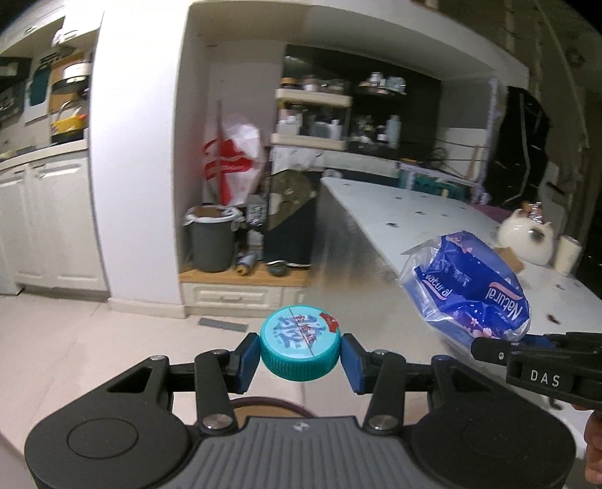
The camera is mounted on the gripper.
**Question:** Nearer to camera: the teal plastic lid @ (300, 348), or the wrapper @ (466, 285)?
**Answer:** The teal plastic lid sits closer.

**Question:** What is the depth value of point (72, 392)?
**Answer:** Close to 78.7 centimeters.

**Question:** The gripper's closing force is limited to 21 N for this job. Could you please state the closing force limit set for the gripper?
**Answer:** The gripper's closing force is limited to 21 N.

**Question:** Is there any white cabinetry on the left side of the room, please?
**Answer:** Yes, there is.

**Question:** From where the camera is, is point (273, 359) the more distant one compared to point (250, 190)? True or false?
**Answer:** False.

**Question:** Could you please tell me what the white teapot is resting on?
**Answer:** The white teapot is resting on the long countertop.

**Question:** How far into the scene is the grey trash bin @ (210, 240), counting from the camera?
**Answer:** It's about 119.4 centimeters away.

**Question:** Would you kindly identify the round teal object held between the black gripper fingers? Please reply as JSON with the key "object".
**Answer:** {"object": "bottle cap"}

